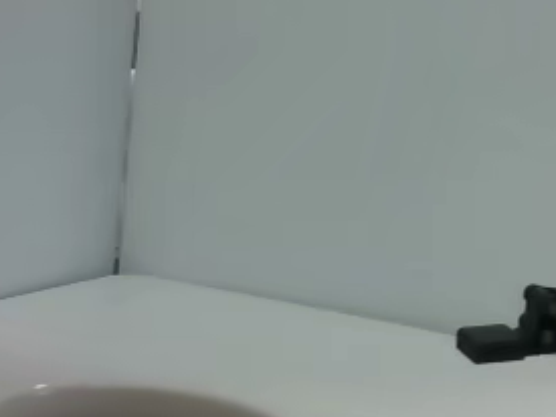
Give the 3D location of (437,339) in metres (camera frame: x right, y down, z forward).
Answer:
(0.107, 0.088, 0.847)

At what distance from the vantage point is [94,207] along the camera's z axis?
0.904 meters

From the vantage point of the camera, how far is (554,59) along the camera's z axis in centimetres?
82.6

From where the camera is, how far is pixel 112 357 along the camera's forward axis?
705 mm

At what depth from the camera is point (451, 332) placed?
2.847 ft

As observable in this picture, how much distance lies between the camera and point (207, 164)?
3.030 feet

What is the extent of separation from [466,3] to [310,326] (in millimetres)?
244

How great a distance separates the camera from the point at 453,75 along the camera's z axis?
850mm

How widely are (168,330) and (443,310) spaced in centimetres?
20.4

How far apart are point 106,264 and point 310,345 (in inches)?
8.36

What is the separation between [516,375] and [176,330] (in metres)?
0.211

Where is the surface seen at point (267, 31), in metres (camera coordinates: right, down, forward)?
(-0.007, -0.130, 0.896)

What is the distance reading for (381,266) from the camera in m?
0.882

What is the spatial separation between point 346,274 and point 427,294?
6.0cm

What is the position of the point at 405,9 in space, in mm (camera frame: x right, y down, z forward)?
(88, -139, 858)

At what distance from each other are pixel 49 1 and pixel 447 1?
0.271 meters

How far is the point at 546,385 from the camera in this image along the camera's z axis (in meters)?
0.756

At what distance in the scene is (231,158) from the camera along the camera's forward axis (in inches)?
36.04
